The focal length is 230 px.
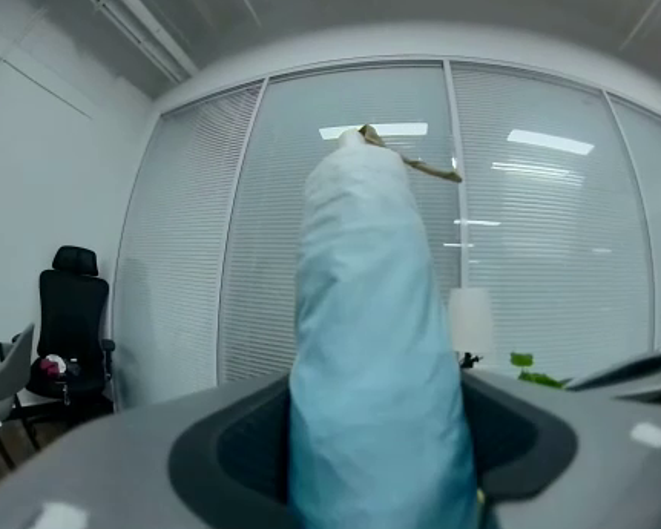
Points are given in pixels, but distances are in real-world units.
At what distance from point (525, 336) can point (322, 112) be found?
4.673 ft

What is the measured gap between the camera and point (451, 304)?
1.939ft

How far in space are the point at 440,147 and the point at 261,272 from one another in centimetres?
99.2

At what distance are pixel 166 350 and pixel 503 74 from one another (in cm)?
246.4

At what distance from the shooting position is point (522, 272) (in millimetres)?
722

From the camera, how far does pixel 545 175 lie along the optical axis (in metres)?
0.726

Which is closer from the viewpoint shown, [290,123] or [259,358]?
[259,358]

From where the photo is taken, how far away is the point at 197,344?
110.1 centimetres

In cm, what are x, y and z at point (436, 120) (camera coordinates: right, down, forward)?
(48.7, -69.9, 91.5)

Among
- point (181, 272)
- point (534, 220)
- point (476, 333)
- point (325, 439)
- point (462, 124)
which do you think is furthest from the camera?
point (181, 272)

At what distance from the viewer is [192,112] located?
4.759ft

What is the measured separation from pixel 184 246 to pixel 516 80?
208.3cm

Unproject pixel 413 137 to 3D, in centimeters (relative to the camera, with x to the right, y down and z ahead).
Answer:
(36.9, -59.6, 93.6)

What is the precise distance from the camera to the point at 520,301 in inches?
27.98

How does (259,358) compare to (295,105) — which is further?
(295,105)

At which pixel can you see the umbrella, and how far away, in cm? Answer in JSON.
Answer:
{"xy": [374, 450], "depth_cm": 6.8}

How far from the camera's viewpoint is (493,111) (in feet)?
2.737

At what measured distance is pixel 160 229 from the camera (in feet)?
4.308
